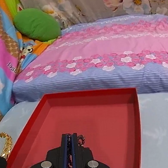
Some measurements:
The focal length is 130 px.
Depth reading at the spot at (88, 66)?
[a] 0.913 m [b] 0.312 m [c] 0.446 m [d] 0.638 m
[c]

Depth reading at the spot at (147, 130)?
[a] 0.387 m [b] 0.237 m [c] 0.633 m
[b]

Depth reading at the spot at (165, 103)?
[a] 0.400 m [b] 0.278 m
[b]

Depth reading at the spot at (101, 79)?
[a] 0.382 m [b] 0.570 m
[a]

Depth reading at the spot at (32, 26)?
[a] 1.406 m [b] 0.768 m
[b]

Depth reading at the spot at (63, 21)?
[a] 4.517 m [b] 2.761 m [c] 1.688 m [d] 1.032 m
[d]

